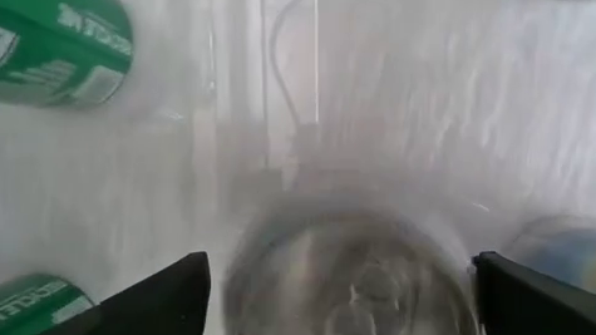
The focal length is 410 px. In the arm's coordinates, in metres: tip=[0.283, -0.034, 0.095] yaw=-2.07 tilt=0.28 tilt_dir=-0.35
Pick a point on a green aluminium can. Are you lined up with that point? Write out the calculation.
Green aluminium can: pixel (15, 37)
Where the gripper would land: (341, 261)
Offset right in the picture ≈ -0.105 m
Offset up in the picture ≈ 0.069 m
Picture right, in the arm's axes = (cos(yaw), sin(yaw)) = (cos(-2.07), sin(-2.07)) = (-0.479, -0.878)
Picture up, in the arm's axes = (-sin(yaw), cos(yaw)) = (0.878, -0.479)
Move = offset right · picture right + offset up · picture up = -0.105 · (-0.479, -0.878) + 0.069 · (0.878, -0.479) = (0.111, 0.059) m
Target = tip + move = (0.283, -0.034) + (0.111, 0.059) = (0.394, 0.025) m
Length of the move = √(0.111² + 0.059²) = 0.126 m
Lined up (within 0.02 m)? 0.126 ≥ 0.02, so no
